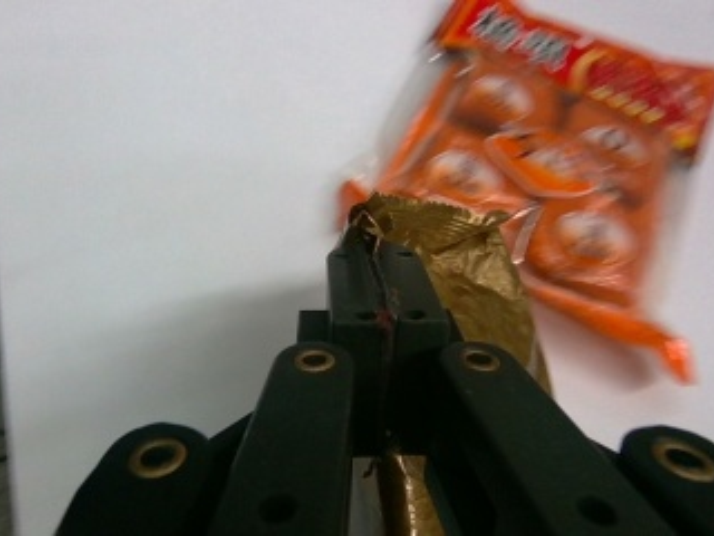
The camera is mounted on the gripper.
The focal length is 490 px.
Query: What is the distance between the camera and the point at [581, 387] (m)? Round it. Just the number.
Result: 0.22
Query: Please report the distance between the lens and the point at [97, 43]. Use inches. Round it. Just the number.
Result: 11
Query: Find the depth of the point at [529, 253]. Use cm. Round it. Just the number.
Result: 23
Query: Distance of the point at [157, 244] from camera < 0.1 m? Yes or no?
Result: No.
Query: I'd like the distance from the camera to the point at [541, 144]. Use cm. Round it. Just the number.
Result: 27
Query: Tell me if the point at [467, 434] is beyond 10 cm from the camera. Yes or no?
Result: No.
